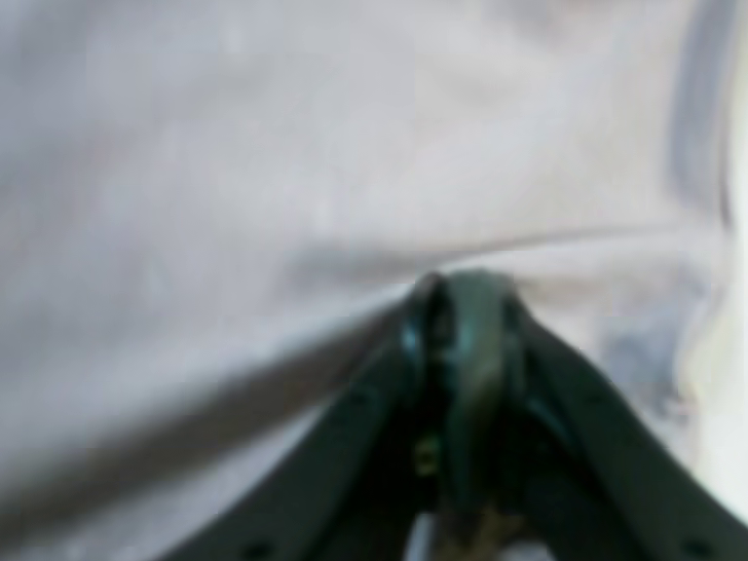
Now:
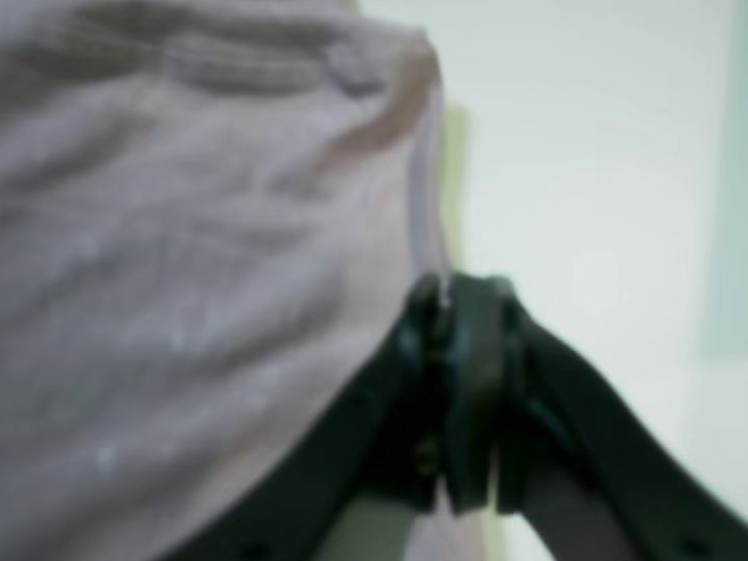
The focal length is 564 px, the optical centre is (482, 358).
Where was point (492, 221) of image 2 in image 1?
out of view
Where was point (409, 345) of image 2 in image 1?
on the gripper
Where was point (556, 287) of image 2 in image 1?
out of view
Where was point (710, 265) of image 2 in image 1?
out of view
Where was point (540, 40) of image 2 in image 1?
out of view
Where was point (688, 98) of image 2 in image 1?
out of view
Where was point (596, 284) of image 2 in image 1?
out of view
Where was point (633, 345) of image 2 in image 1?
out of view
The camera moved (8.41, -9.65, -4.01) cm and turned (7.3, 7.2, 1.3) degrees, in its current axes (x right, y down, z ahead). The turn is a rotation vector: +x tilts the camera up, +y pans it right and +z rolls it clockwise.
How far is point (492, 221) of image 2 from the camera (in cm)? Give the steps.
Match in image 1: out of view, so can't triangulate
Depth: about 20.6 cm
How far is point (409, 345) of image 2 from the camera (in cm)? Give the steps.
Match in image 1: it moves with the camera, so can't triangulate
Depth: about 9.4 cm
